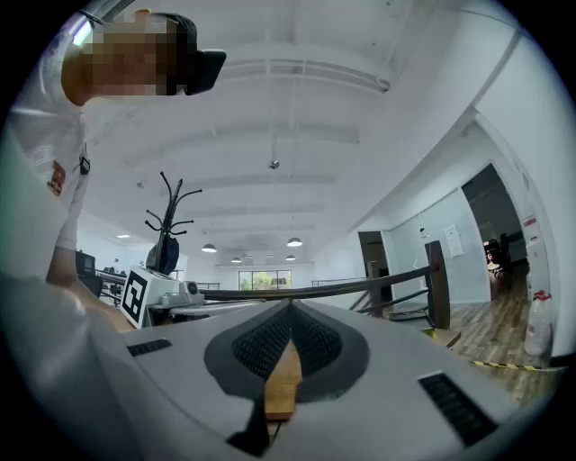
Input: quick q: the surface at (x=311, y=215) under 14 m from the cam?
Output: yep
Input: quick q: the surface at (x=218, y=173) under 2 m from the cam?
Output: nope
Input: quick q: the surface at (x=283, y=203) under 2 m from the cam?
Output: nope
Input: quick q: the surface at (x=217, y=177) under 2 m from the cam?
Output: nope
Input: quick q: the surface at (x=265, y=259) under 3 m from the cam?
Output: nope
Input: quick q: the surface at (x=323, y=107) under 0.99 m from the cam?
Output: nope
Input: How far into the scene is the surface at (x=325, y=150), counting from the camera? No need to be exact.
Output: 3.1 m
